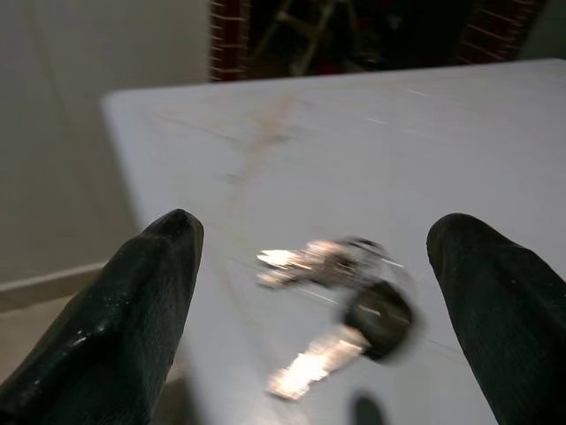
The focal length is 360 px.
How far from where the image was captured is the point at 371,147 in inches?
11.97

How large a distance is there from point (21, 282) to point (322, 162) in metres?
0.901

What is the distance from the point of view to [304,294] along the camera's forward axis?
179mm

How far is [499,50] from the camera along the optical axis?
1.074 meters

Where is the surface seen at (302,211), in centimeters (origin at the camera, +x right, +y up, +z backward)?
(1.4, -0.4, -22.7)

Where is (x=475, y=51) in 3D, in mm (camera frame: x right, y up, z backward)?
(623, 487, -1135)

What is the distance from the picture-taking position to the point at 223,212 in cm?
21.8

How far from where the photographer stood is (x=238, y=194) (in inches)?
9.17

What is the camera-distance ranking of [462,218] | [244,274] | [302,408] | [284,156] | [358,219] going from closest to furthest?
[462,218], [302,408], [244,274], [358,219], [284,156]

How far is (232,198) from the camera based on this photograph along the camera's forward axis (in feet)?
0.751

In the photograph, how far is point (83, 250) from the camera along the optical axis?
2.892 feet

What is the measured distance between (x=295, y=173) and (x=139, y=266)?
0.200 meters

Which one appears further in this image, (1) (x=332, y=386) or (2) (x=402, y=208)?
(2) (x=402, y=208)

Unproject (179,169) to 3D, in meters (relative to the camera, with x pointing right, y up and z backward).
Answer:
(-0.069, 0.024, -0.245)

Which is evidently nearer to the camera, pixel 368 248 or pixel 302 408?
pixel 302 408

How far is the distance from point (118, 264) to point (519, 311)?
7.5 cm

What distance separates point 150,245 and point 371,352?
12.2cm

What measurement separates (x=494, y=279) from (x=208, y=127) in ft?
0.838

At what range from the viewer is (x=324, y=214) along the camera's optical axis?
228 mm

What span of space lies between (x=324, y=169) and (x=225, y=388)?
17.1cm

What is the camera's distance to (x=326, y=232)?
0.704 ft

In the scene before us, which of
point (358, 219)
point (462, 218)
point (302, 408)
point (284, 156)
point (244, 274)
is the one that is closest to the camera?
point (462, 218)

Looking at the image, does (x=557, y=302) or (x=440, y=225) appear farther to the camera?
(x=440, y=225)
